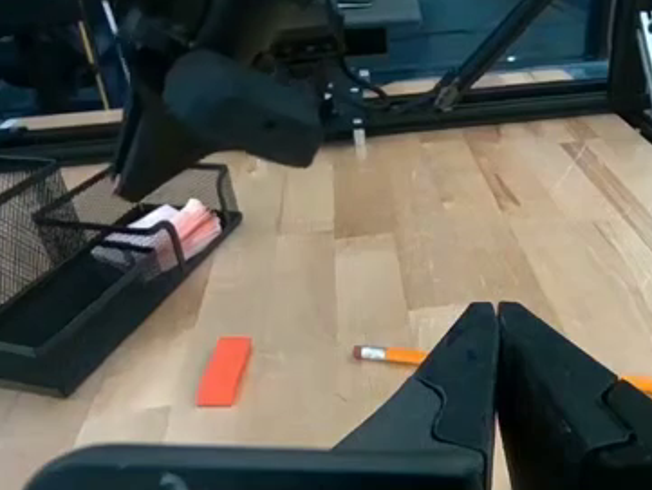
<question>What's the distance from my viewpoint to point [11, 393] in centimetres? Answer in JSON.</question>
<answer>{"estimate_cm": 37.8}</answer>
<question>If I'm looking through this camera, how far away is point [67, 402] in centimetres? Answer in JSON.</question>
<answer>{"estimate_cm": 36.4}</answer>
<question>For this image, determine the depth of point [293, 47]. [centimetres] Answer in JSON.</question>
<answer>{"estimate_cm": 60.9}</answer>
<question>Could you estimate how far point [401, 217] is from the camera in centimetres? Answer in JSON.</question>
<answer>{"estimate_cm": 49.1}</answer>
